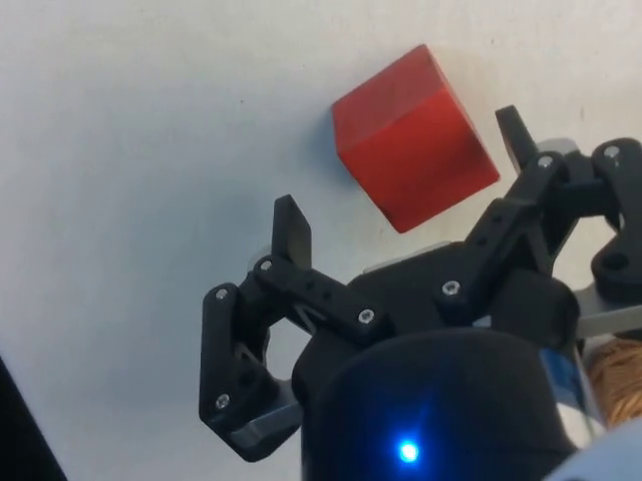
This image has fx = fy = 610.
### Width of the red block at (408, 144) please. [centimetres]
4.8

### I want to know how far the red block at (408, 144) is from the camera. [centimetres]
23.4

